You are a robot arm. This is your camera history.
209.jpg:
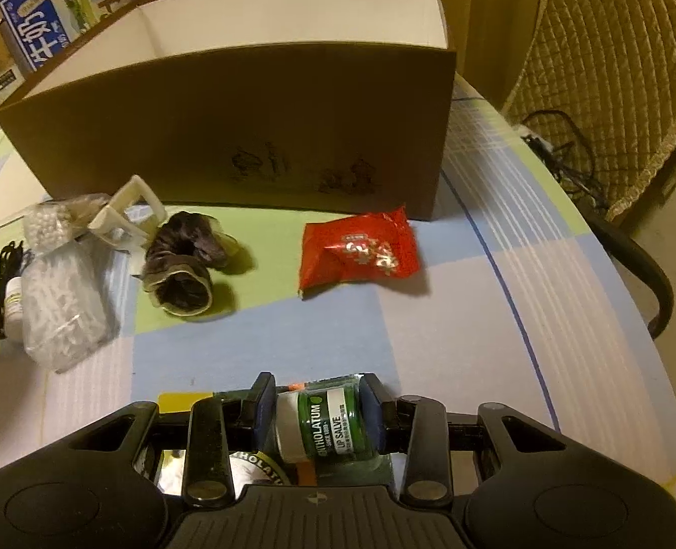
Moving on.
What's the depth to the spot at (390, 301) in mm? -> ~207 mm
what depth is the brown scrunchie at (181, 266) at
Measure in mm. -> ~181 mm
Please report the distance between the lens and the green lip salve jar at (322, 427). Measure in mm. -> ~126 mm
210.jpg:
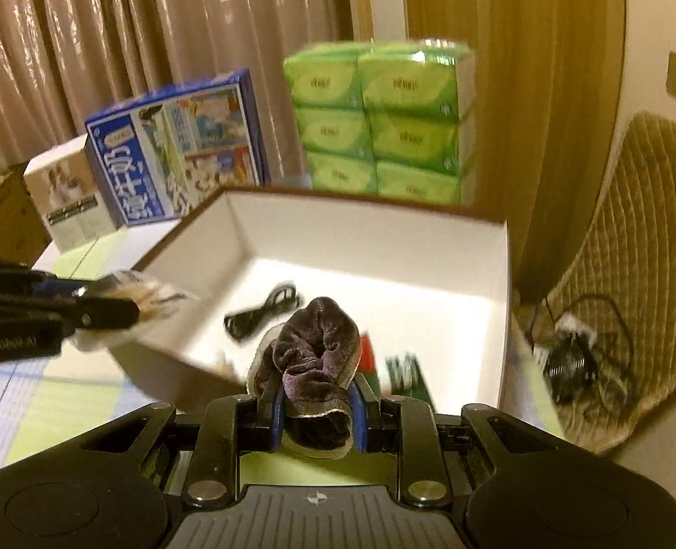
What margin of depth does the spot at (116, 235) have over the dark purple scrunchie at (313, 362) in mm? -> ~486 mm
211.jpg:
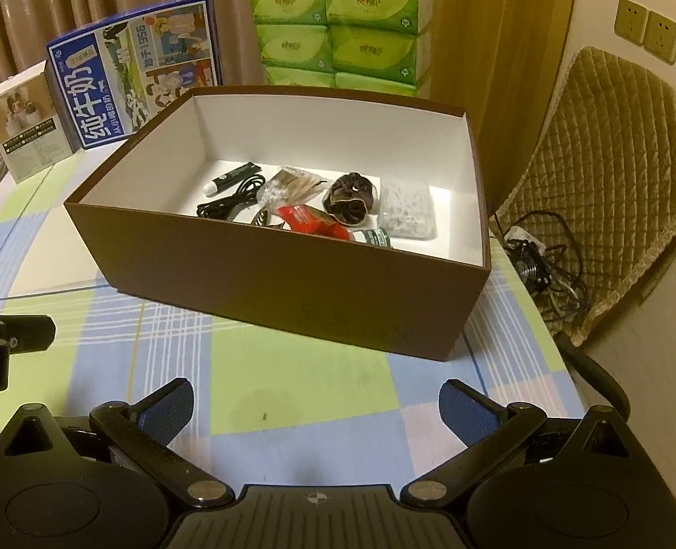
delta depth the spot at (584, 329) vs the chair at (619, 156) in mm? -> ~114 mm
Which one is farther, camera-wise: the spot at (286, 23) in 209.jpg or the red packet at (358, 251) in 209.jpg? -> the spot at (286, 23) in 209.jpg
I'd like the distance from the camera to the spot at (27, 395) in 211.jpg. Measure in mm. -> ~260 mm
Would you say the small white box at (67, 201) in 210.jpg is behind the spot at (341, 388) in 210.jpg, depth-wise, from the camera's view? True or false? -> true
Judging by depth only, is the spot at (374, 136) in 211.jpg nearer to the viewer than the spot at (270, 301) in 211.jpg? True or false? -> false
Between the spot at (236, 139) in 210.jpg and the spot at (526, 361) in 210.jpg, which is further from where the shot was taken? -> the spot at (236, 139) in 210.jpg
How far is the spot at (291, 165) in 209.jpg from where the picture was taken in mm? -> ~214 mm
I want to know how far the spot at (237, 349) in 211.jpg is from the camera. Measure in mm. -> ~311 mm
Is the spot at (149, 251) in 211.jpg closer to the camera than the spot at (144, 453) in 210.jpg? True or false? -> false
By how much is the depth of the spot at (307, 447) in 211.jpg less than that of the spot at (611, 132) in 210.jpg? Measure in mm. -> 397 mm
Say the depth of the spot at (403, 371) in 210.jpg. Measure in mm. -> ~325 mm
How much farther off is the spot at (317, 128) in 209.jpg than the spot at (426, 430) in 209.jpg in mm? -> ~109 mm
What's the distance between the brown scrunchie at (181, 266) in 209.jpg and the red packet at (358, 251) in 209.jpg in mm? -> ~92 mm
